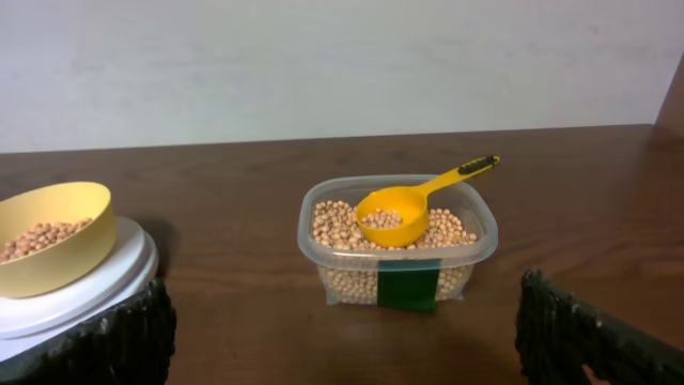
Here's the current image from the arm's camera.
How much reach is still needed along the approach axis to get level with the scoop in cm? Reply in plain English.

About 20.7 centimetres.

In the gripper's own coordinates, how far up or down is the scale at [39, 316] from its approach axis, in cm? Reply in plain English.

Move the gripper 12.6 centimetres down.

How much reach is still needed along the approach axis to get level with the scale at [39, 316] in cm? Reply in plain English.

About 12.6 centimetres.

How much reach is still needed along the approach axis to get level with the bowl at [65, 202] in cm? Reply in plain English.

About 22.3 centimetres.

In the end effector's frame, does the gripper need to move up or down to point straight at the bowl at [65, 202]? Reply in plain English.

It's down in the gripper's frame.

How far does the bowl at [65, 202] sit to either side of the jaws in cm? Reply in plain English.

Around 26.5 centimetres left.

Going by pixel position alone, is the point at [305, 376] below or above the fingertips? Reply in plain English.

The point at [305, 376] appears below the fingertips in the photo.

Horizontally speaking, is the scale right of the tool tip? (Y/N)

N

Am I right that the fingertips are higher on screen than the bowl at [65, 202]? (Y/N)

N.

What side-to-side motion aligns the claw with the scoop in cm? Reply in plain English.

5.5 centimetres right, approximately.

